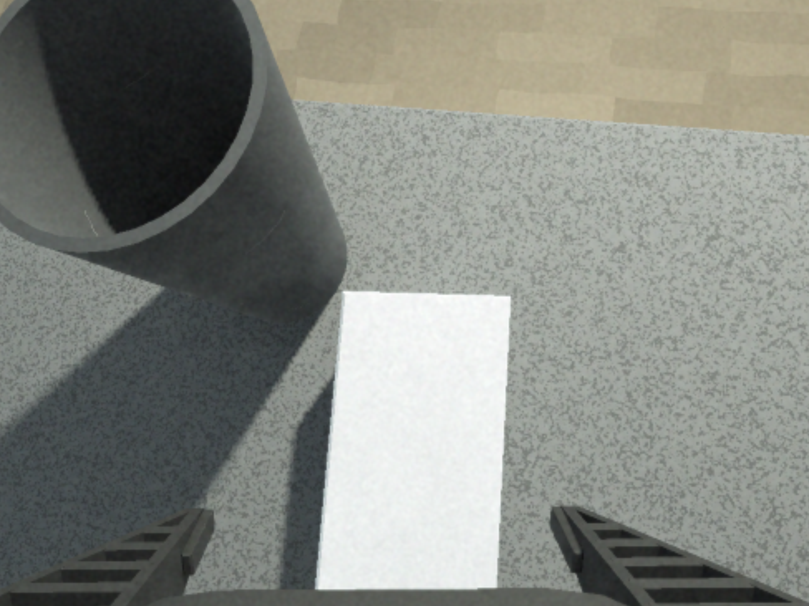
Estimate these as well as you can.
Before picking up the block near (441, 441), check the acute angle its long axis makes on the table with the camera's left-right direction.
86 deg
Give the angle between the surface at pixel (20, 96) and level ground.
85 deg
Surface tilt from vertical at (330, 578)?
90 deg
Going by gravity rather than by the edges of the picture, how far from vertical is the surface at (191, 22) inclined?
6 deg
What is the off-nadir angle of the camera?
17 deg
